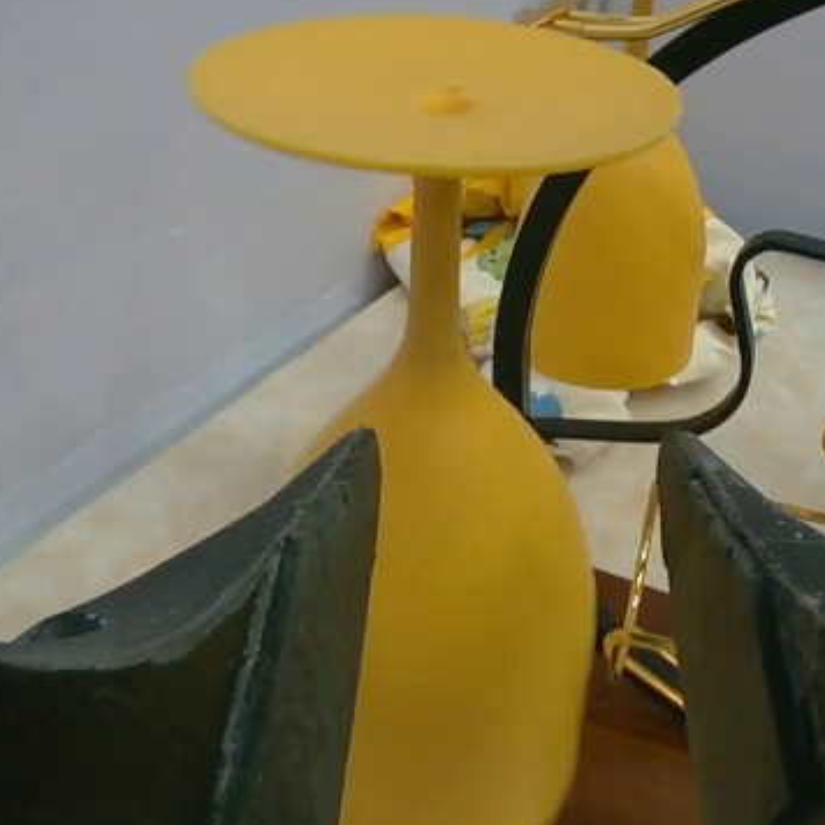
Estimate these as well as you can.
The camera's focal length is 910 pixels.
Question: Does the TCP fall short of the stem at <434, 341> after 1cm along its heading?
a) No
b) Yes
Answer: b) Yes

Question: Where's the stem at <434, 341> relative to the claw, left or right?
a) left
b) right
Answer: a) left

